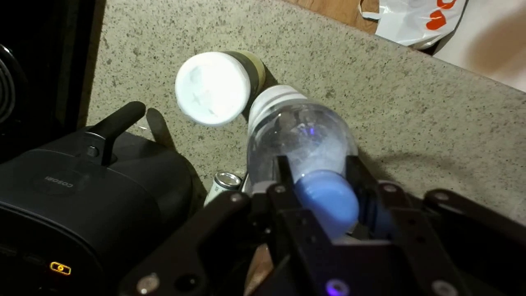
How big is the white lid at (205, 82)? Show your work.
Actual span ≈ 8.3 cm
Endpoints: (182, 65), (242, 110)
Apparent span = √((242 − 182)² + (110 − 65)²) = 75 px
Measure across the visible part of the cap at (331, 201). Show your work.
Actual span ≈ 3.2 cm
Endpoints: (308, 173), (351, 226)
Apparent span = √((351 − 308)² + (226 − 173)²) = 68 px
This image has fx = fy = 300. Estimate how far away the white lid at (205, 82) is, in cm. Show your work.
Distance from the camera = focal length × actual span / apparent span = 300 × 8.3 / 75 = 33.2 cm
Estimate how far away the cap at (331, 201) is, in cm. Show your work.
Distance from the camera = focal length × actual span / apparent span = 300 × 3.2 / 68 = 14.1 cm
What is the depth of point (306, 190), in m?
0.144
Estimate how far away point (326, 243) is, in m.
0.088
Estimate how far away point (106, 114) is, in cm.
58.7
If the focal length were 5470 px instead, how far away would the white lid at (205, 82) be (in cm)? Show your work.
Distance from the camera = focal length × actual span / apparent span = 5470 × 8.3 / 75 = 605.3 cm
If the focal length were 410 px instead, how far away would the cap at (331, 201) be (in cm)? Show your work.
Distance from the camera = focal length × actual span / apparent span = 410 × 3.2 / 68 = 19.3 cm
